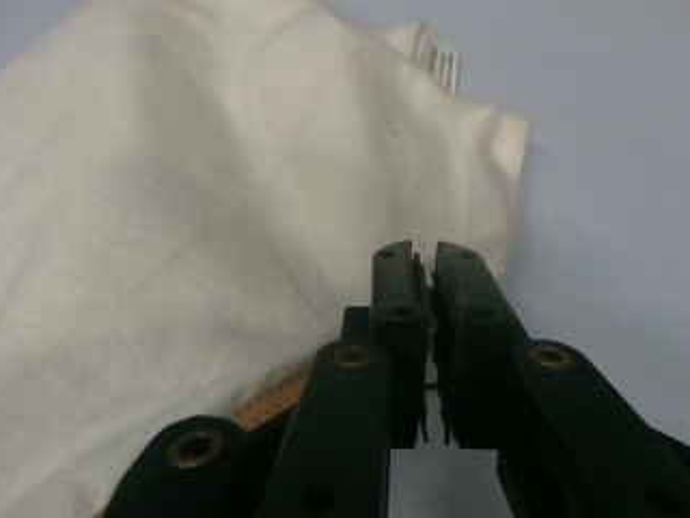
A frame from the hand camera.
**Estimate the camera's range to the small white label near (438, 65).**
17.0 centimeters

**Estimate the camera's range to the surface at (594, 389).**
6.1 centimeters

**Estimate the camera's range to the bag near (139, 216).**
11.6 centimeters

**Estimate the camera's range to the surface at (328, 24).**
15.9 centimeters

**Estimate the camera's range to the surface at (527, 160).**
15.0 centimeters

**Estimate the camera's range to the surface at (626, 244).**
13.7 centimeters

